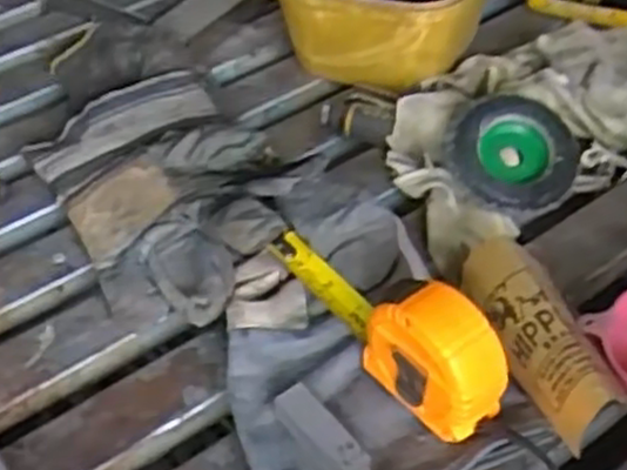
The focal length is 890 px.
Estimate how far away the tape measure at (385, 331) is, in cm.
51.7
